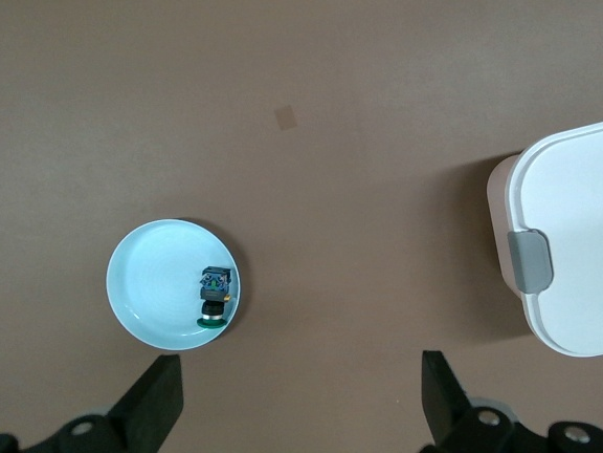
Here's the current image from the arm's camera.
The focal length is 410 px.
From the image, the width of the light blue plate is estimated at seven inches.
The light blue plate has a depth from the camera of twenty-two inches.
